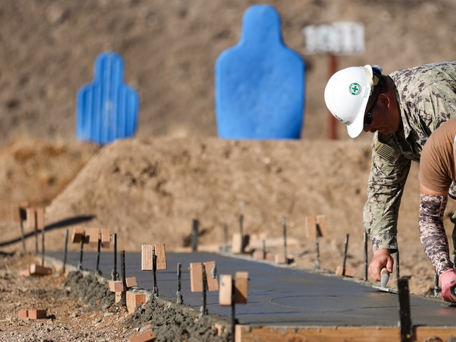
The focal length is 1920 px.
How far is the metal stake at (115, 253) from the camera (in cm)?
1398.4
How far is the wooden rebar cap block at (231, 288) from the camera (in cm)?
921.9
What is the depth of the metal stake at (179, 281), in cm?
1113.3
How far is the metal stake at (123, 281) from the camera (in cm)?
1322.7
